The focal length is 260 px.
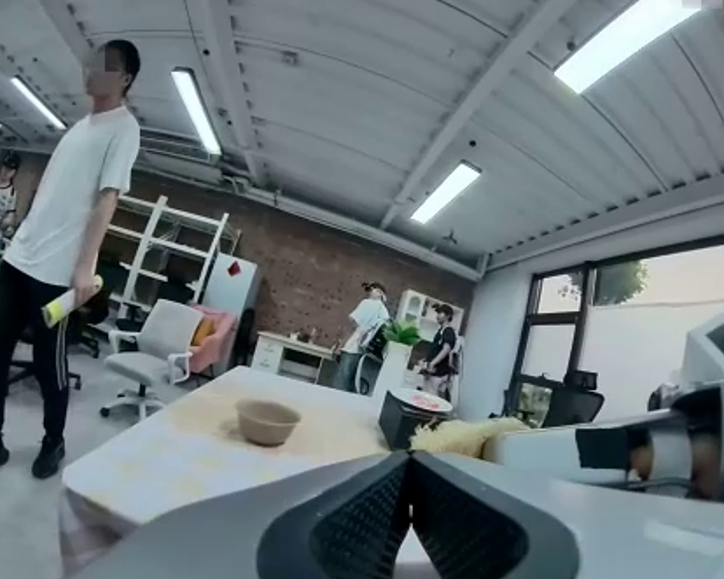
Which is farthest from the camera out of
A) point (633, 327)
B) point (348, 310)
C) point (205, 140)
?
point (348, 310)

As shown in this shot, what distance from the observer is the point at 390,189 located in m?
3.358

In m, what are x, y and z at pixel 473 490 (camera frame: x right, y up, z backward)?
(0.032, -0.062, -0.062)

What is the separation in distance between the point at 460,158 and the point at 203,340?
3161 millimetres

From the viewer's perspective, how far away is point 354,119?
2397 millimetres

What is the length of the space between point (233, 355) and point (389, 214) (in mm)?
2775

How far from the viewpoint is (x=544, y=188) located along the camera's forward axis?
7.293 feet

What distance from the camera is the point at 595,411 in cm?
151.1

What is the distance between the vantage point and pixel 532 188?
7.584ft

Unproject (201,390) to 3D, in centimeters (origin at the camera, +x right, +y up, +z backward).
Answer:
(-37.7, -22.1, -55.5)

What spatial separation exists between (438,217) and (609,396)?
3.055 meters

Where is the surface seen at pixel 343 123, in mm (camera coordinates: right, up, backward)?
(-225, 1648, -2487)

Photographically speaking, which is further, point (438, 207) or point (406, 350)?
point (438, 207)

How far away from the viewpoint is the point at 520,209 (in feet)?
8.890

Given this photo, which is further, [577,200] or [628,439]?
[577,200]

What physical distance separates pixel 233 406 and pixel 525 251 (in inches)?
150.30

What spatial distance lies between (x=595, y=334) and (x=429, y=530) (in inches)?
129.70

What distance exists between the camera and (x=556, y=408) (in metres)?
1.817

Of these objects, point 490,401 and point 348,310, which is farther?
point 348,310

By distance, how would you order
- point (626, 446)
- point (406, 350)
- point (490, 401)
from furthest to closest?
point (490, 401) → point (406, 350) → point (626, 446)

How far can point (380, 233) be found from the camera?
389.8 cm

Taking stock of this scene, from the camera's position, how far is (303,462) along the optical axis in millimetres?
370

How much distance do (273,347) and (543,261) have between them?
3728 millimetres
